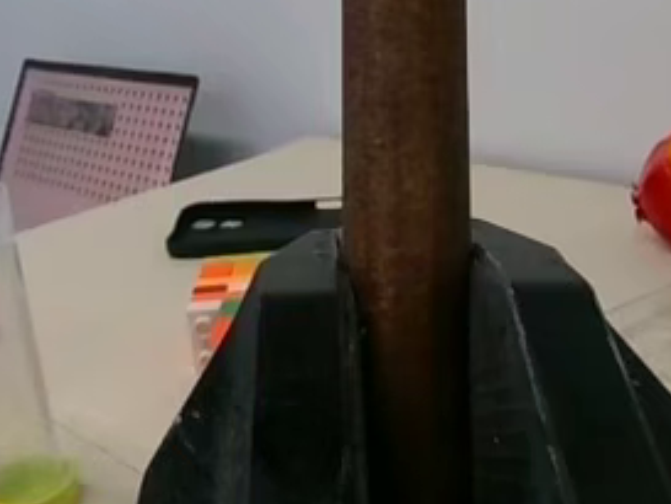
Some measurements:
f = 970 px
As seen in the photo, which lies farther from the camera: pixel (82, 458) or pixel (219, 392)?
Pixel (82, 458)

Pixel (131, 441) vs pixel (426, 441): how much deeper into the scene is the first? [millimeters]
315 mm

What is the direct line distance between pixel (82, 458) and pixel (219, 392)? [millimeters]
336 mm

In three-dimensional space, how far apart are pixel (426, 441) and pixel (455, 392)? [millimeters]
5 mm

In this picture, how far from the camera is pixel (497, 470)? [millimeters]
71 mm

